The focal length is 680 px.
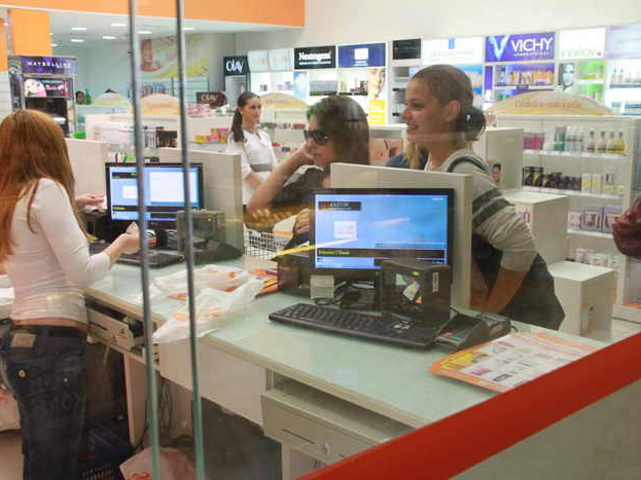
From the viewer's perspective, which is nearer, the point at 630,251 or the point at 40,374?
the point at 40,374

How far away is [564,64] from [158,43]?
5526 mm

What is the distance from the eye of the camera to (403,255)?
2.16m

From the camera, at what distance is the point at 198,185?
297 cm

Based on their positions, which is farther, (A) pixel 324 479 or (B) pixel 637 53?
(B) pixel 637 53

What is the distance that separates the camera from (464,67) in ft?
20.8

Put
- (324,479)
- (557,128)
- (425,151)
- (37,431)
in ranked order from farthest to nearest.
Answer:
(557,128) > (425,151) > (37,431) > (324,479)

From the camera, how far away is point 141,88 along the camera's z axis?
1184mm

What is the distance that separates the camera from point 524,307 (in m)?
2.18

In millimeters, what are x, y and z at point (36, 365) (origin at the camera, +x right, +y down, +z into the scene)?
(-735, 325, 1764)

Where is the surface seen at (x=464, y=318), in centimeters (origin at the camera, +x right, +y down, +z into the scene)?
(41, 22, 193)

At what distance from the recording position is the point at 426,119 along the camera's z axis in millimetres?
2480

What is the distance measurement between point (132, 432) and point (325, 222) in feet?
3.07

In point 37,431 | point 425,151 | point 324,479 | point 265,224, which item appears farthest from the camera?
point 265,224

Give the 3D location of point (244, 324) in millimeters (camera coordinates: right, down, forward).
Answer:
(-227, 252, 2037)

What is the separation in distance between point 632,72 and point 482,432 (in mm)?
4669

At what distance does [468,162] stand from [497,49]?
417 centimetres

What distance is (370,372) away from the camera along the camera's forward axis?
1.69m

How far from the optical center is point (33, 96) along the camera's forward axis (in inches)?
63.6

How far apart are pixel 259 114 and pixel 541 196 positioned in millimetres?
2508

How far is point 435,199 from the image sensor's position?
2.11 m

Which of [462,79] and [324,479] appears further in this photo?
[462,79]

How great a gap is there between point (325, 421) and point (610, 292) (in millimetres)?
1761
